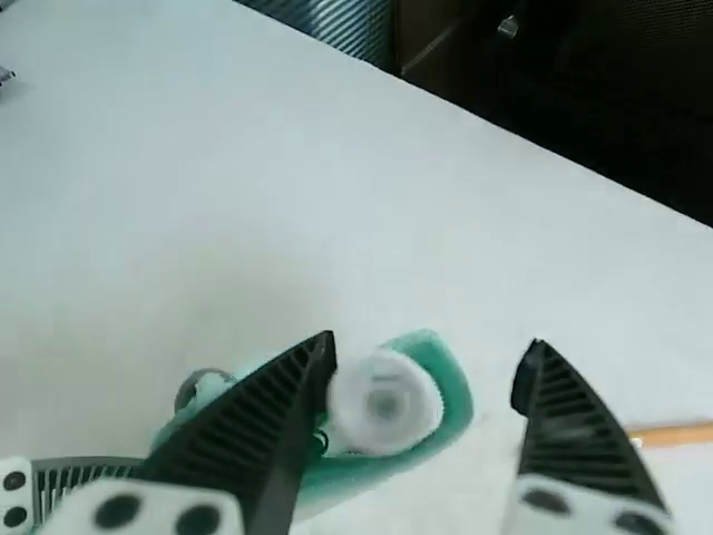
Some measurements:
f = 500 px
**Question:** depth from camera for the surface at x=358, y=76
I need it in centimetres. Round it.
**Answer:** 49

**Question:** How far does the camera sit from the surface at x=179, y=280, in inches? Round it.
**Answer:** 15

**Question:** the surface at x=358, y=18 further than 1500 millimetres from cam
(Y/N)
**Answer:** N

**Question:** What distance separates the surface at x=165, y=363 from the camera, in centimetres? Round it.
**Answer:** 34

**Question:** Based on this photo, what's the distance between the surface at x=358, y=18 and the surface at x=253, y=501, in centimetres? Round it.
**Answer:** 112

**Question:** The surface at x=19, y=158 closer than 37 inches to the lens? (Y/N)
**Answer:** Y

